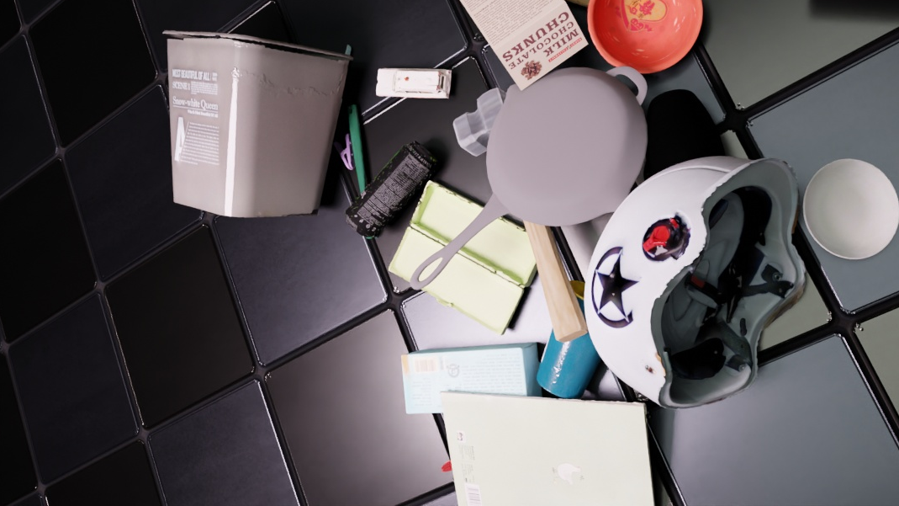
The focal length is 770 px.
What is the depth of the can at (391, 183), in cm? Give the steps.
Edge pixels: (428, 150), (356, 231)
Actual span across the view ≈ 14.1 cm
Apparent span = √((428 − 356)² + (231 − 150)²) = 108 px
Depth = focal length × actual span / apparent span = 770 × 14.1 / 108 = 100.5 cm
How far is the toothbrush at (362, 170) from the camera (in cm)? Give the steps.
Edge pixels: (349, 107), (370, 238)
Actual span across the view ≈ 18.2 cm
Apparent span = √((370 − 349)² + (238 − 107)²) = 133 px
Depth = focal length × actual span / apparent span = 770 × 18.2 / 133 = 105.4 cm
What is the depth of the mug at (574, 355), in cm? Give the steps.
Edge pixels: (583, 284), (541, 388)
Actual span across the view ≈ 13.0 cm
Apparent span = √((583 − 541)² + (388 − 284)²) = 112 px
Depth = focal length × actual span / apparent span = 770 × 13.0 / 112 = 89.4 cm
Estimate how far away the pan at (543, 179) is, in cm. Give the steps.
Edge pixels: (411, 284), (642, 76)
Actual span across the view ≈ 35.2 cm
Apparent span = √((642 − 411)² + (284 − 76)²) = 311 px
Depth = focal length × actual span / apparent span = 770 × 35.2 / 311 = 87.2 cm
